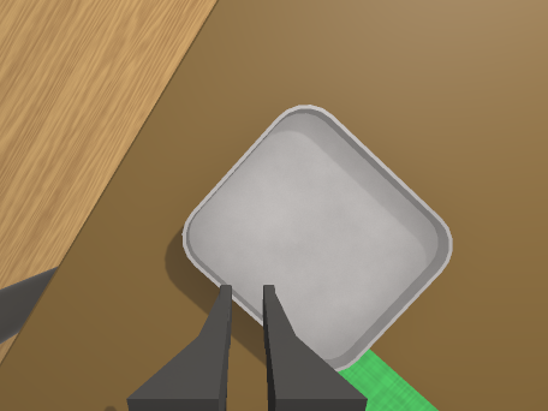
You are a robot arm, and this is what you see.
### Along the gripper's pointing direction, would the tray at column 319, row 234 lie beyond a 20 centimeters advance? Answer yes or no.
no

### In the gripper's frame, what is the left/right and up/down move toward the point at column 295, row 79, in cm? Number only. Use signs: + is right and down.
(3.3, -7.3)

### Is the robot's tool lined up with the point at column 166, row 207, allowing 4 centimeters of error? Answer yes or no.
no

